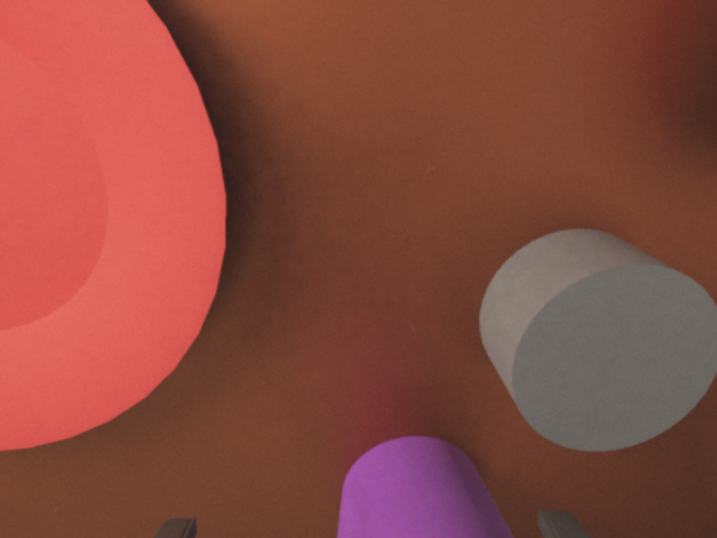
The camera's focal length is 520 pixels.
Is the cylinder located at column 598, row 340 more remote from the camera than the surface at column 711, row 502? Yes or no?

no

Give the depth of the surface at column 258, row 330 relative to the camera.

Somewhere near 16.2cm.

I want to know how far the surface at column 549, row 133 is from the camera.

Maybe 14.5cm.

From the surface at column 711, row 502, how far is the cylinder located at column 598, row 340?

It's about 12.1cm.

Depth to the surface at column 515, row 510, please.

I'd estimate 19.4cm.

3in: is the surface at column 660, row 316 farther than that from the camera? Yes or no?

yes

